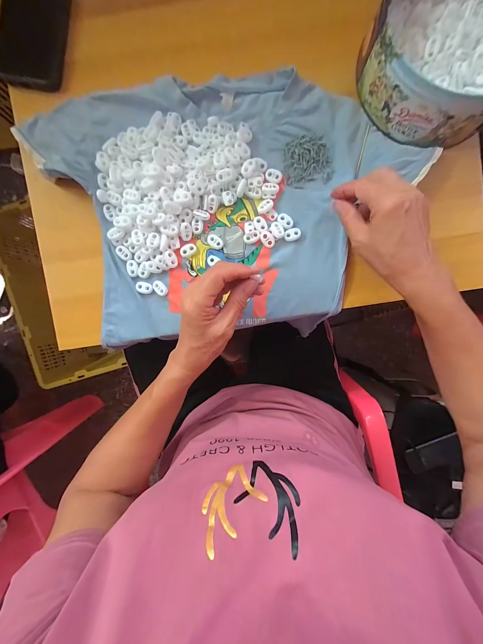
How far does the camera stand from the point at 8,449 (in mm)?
597

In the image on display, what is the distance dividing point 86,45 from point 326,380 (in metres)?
0.643

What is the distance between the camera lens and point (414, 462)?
0.524 m

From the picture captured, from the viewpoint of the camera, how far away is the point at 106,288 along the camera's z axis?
0.334 meters

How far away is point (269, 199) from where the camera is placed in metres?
0.321

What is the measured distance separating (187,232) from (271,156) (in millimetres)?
149

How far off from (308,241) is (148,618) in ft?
1.204

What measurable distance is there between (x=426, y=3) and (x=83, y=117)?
0.425 meters

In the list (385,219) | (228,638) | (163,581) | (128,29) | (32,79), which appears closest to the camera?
(228,638)

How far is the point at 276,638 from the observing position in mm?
133

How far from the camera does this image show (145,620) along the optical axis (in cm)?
14.3

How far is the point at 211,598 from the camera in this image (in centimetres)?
15.2

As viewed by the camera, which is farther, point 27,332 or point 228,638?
point 27,332

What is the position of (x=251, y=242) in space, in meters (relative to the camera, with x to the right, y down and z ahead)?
(0.014, -0.106, 0.328)

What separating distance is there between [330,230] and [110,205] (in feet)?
0.959

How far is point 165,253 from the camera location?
32.1 cm

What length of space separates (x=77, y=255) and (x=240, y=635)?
44.3 centimetres

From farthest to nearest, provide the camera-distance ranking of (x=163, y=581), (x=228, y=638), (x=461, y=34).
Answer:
(x=461, y=34)
(x=163, y=581)
(x=228, y=638)

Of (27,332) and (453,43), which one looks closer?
(453,43)

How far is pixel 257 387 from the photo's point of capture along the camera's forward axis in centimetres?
43.4

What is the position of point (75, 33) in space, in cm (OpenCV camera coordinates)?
(-21.8, -38.0, 32.2)

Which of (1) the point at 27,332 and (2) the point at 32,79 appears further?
(1) the point at 27,332

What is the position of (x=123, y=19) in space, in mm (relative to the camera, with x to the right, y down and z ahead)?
(-164, -422, 342)
